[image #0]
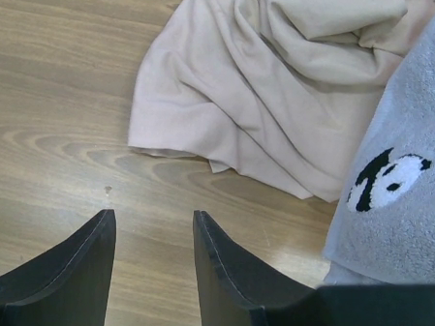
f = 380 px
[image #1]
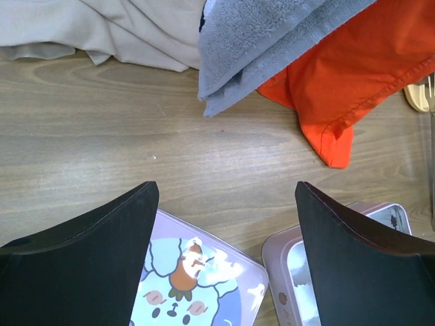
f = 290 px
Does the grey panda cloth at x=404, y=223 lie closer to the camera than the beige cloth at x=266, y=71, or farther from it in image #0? closer
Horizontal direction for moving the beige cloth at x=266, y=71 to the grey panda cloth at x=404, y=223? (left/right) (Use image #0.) right
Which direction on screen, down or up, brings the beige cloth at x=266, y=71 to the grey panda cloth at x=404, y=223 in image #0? down
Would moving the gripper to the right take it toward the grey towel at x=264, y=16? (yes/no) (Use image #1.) Yes
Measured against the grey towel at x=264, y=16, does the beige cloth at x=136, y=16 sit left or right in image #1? left
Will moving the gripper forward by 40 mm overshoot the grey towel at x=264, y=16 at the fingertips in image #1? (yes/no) No
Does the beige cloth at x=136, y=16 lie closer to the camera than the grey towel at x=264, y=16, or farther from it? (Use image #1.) farther
